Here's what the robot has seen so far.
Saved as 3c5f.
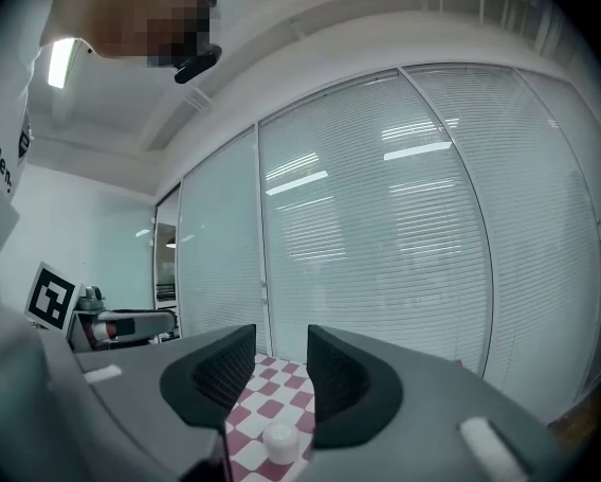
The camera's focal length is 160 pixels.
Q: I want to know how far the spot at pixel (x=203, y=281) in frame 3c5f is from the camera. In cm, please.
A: roughly 119.6 cm
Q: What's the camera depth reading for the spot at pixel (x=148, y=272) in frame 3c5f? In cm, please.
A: roughly 188.7 cm
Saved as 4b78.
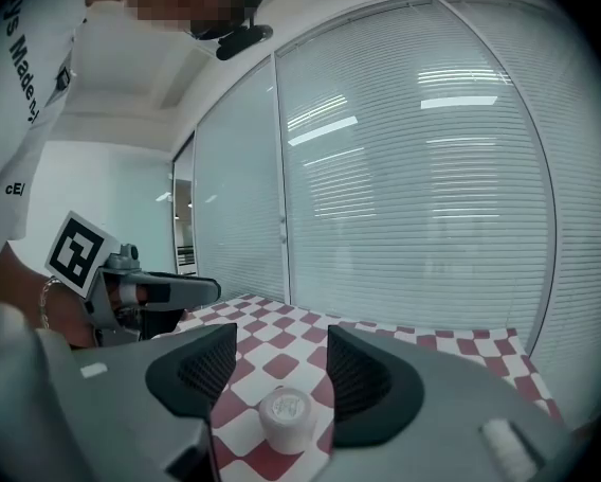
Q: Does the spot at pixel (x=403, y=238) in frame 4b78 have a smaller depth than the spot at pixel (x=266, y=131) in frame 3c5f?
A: yes
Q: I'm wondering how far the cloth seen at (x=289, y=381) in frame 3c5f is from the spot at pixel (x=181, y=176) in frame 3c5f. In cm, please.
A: roughly 239.8 cm
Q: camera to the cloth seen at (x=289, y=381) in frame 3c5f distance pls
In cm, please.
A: roughly 61.0 cm
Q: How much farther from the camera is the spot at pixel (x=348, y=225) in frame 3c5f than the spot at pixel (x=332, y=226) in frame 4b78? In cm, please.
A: 10.9 cm
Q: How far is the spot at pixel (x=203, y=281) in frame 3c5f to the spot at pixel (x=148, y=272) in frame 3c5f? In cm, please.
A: roughly 174.5 cm
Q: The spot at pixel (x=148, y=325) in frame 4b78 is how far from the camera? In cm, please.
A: roughly 11.4 cm
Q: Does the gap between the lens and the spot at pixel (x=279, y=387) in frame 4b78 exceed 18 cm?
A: yes
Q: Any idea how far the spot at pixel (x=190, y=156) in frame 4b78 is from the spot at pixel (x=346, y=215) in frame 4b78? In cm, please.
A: roughly 245.8 cm
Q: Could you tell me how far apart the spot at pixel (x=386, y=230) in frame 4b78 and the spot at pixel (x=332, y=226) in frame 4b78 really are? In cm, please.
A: roughly 21.0 cm
